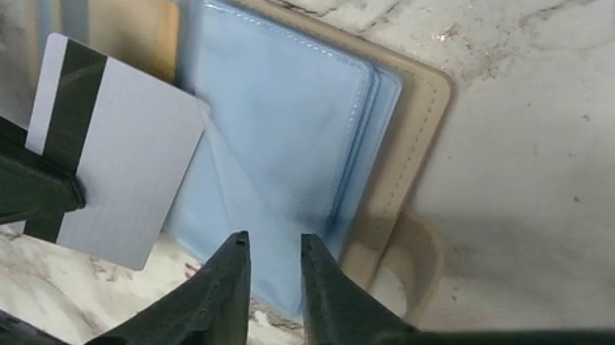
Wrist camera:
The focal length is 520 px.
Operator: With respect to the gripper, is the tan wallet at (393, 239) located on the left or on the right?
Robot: Right.
